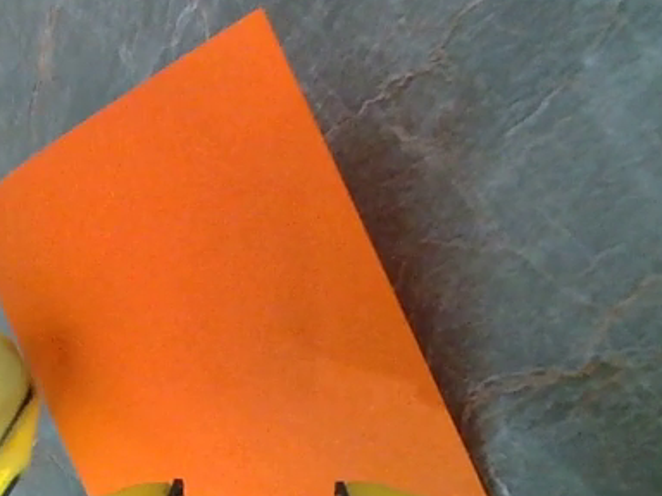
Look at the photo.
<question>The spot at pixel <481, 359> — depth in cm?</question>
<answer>11.3</answer>
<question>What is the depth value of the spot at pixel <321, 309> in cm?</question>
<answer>11.8</answer>
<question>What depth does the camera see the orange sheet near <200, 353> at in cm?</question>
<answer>12.7</answer>
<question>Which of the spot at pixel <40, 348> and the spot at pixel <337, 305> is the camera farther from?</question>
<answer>spot at pixel <40, 348></answer>
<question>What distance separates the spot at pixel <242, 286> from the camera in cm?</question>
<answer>12.2</answer>
